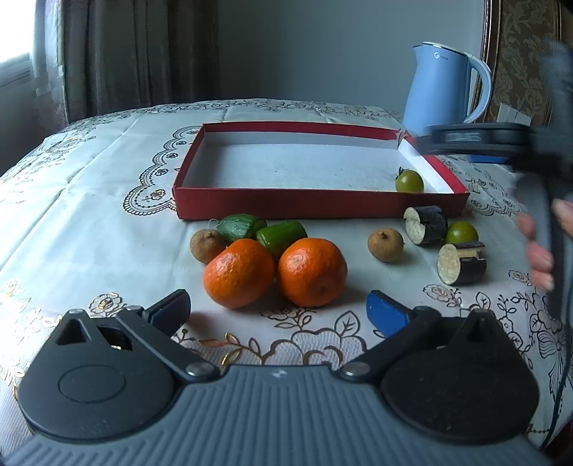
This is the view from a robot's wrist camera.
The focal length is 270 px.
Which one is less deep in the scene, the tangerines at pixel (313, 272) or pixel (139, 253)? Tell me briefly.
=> The tangerines at pixel (313, 272), by the look of it.
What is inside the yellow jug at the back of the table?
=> The jug is blue, and its contents aren't visible.
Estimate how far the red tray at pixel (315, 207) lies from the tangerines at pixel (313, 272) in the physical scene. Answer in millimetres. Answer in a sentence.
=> I'd say 95 mm.
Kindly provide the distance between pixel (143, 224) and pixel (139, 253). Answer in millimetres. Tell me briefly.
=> approx 42 mm
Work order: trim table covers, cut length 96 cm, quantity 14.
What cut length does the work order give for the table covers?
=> The work order gives a cut length of 96 cm.
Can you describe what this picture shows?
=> A black gripper faces a table with a patterned cloth, where orange fruits and other small round items lie in front of a shallow tray, with a jug behind and a blurry hand holding a dark tool at the right.
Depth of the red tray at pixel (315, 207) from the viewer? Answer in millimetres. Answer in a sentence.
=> I'd estimate 234 mm.
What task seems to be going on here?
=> Probably sorting small items into a tray
